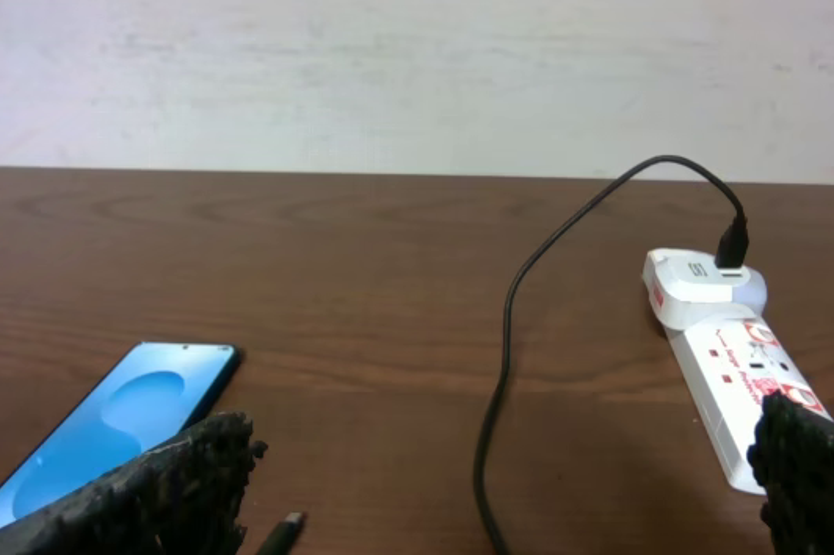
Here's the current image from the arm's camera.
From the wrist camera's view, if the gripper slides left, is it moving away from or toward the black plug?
away from
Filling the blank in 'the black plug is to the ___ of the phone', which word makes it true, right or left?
right
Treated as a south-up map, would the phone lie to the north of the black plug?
yes
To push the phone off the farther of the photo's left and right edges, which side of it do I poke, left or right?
left
